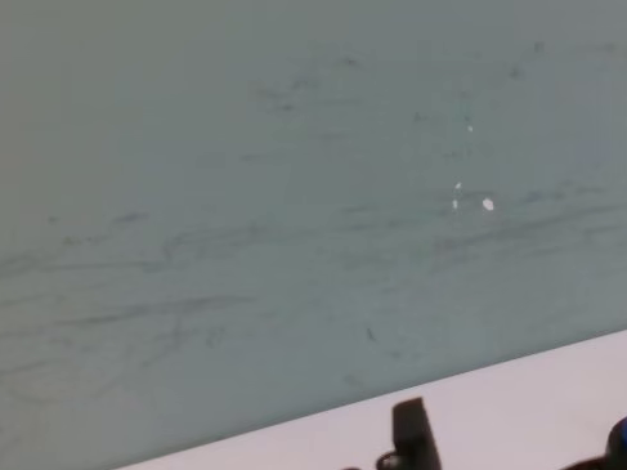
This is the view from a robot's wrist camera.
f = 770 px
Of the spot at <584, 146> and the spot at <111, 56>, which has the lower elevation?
the spot at <584, 146>
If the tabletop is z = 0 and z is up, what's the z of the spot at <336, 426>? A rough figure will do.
0.00 m
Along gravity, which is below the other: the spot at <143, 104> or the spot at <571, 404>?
the spot at <571, 404>
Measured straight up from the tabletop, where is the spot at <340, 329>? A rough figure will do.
0.05 m
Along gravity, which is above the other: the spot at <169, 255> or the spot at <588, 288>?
the spot at <169, 255>
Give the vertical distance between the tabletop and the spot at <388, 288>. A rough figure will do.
0.08 m
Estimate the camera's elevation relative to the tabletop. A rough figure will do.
0.22 m
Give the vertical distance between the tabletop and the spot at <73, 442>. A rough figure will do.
0.02 m
